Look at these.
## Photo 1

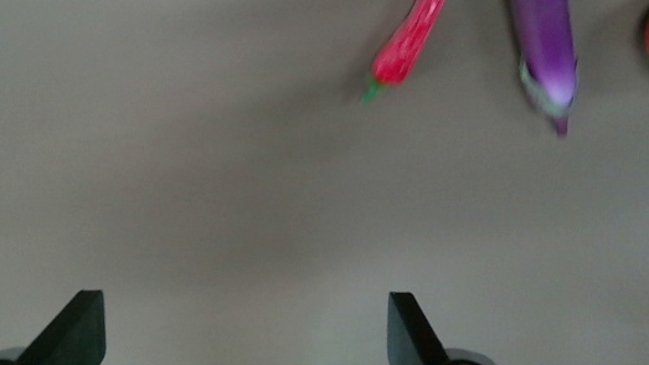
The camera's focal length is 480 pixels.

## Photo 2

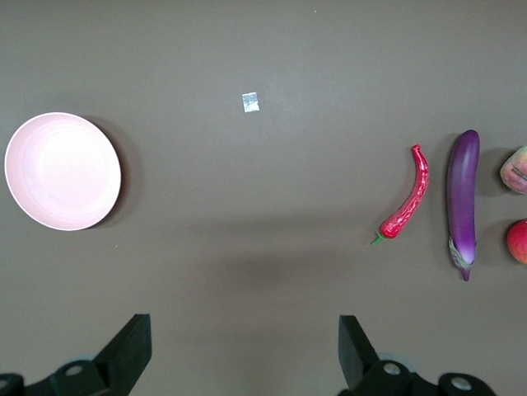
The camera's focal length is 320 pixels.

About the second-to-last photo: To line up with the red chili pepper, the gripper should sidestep right.
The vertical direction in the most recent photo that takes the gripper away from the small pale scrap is down.
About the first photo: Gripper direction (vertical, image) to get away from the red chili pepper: down.
